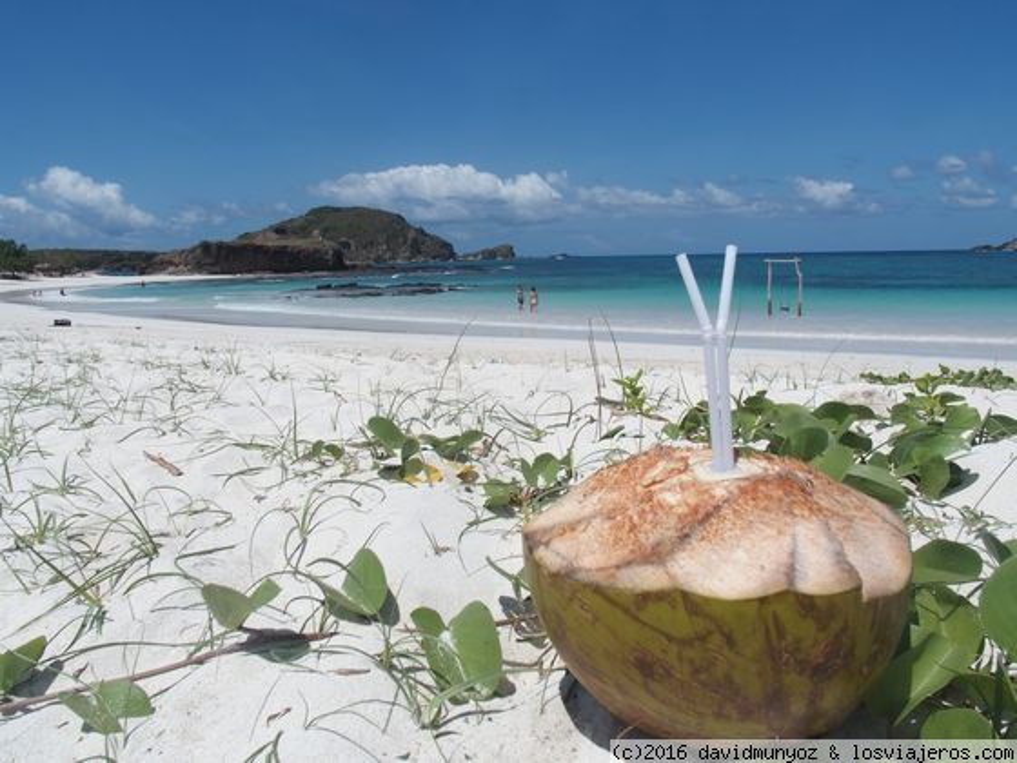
(1) How far into the scene is the green leaf at pixel x=916, y=676, counting from the camera? Report lengths in cm. No need to be exact.
Solution: 50 centimetres
(2) Where along the depth axis is the white drinking straw at pixel x=714, y=356, counting from the camera? Report lengths in cm. No need to be exact.
Solution: 49 centimetres
(3) Can the hand, opened 36 centimetres, get around the coconut drink at pixel x=720, y=580? True or false?
Solution: true
(4) dist the green leaf at pixel x=916, y=676 to the coconut drink at pixel x=720, y=580? Report lengths in cm. No need to be exact.
Solution: 12 centimetres
